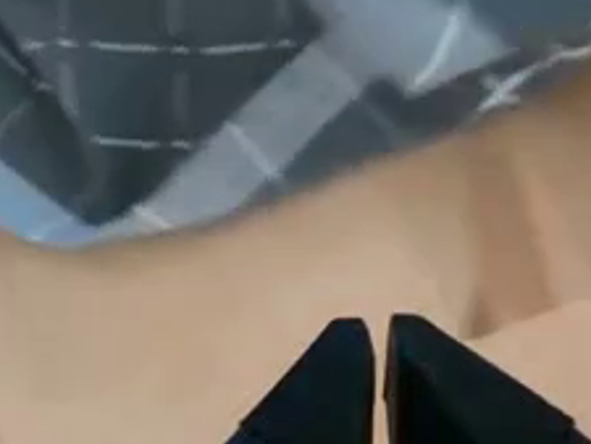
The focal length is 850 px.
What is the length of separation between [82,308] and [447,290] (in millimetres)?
108

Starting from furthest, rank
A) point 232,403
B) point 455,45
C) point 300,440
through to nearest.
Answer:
point 232,403 > point 455,45 > point 300,440

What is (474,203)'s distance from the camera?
0.251 metres

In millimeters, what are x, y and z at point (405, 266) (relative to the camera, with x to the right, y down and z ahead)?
(32, 13, 249)

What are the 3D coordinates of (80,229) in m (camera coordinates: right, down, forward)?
(-0.065, 0.002, 0.254)

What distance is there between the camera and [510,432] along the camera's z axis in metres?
0.073

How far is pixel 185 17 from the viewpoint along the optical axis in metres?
0.269

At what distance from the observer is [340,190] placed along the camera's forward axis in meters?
0.256

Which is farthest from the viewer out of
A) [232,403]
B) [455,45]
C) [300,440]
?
[232,403]

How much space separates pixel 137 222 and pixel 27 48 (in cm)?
6.9

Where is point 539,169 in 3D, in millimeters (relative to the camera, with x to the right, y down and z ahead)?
(72, -15, 252)

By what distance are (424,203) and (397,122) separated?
26mm

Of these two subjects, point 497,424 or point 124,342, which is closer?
point 497,424

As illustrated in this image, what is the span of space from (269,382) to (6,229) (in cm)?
9.5

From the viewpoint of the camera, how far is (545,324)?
9.49 inches

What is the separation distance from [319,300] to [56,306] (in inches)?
3.11

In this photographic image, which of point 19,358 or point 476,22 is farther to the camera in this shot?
point 19,358

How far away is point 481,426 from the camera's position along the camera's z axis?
0.074m

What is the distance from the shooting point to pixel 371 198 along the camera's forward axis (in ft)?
0.836

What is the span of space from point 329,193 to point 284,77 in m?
0.040

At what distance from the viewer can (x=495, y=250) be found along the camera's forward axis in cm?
24.7

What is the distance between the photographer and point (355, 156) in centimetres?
25.7

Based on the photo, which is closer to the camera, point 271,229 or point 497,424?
point 497,424
